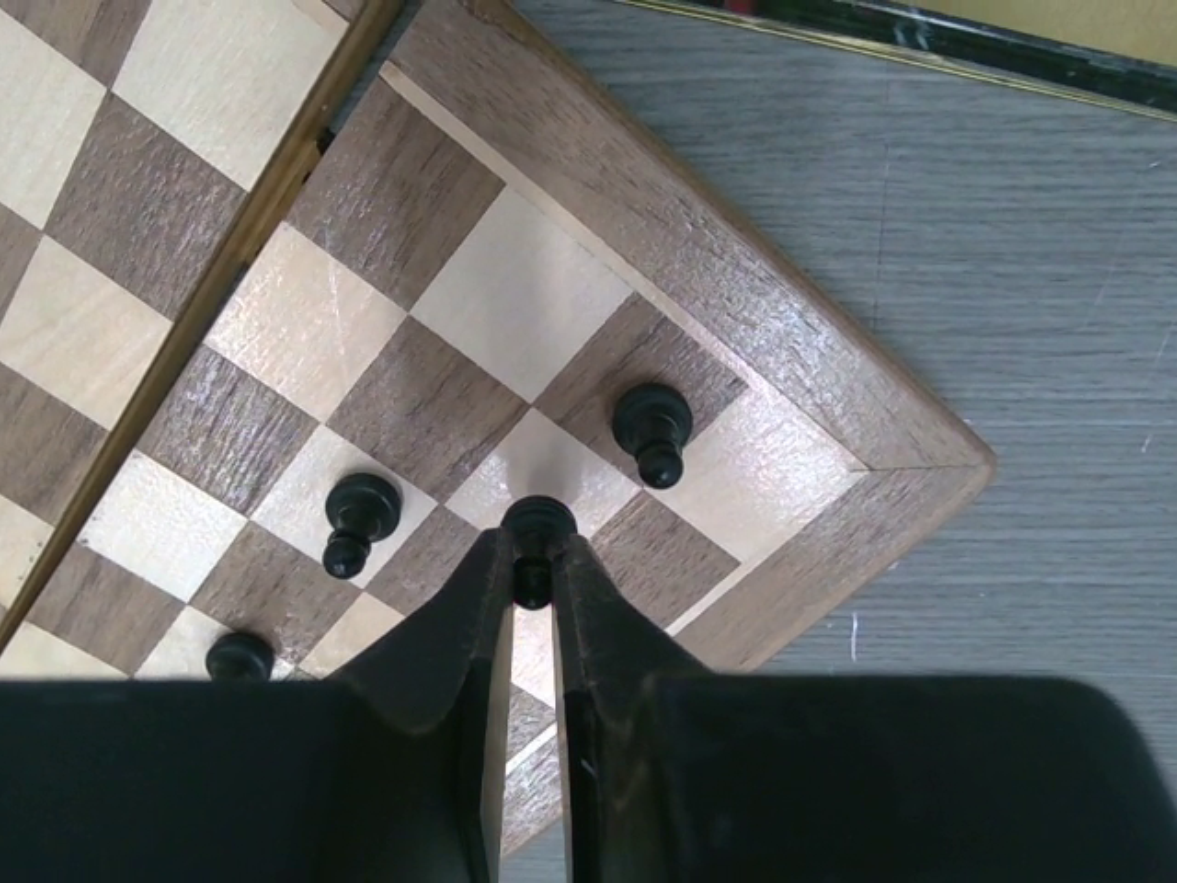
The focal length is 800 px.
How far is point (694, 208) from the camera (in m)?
0.14
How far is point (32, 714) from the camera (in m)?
0.03
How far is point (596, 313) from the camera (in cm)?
15.0
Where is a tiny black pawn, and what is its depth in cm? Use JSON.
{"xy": [227, 657], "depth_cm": 18.7}
